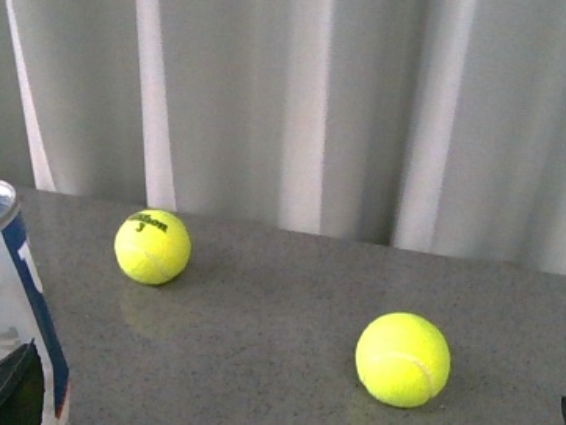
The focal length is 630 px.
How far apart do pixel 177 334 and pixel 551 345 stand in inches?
12.49

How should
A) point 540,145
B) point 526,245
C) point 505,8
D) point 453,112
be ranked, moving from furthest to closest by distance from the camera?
point 526,245
point 540,145
point 453,112
point 505,8

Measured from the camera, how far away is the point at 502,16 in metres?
0.540

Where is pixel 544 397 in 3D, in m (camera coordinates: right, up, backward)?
(0.200, -0.142, -0.485)

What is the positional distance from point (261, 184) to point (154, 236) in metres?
0.188

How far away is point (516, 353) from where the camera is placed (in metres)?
0.527

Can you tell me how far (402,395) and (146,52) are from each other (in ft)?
1.291

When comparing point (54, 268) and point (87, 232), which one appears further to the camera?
point (87, 232)

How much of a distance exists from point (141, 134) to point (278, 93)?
0.552 ft

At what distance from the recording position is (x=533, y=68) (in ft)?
1.904

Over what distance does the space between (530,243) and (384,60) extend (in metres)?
0.255

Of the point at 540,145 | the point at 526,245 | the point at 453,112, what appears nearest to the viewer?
the point at 453,112

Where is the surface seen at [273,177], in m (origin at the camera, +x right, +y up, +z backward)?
(-0.011, 0.038, -0.692)

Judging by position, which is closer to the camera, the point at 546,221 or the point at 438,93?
the point at 438,93

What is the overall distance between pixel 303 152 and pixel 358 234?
11.9cm

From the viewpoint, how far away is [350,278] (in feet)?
1.997

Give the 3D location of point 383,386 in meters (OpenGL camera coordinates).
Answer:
(0.071, -0.124, -0.445)

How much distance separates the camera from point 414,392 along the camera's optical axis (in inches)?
17.29

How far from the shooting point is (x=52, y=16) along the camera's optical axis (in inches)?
24.33

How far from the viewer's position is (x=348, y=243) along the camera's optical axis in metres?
0.665

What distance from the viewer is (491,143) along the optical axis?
61.0cm

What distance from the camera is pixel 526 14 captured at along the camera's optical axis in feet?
1.797

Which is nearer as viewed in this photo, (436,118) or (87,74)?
(436,118)
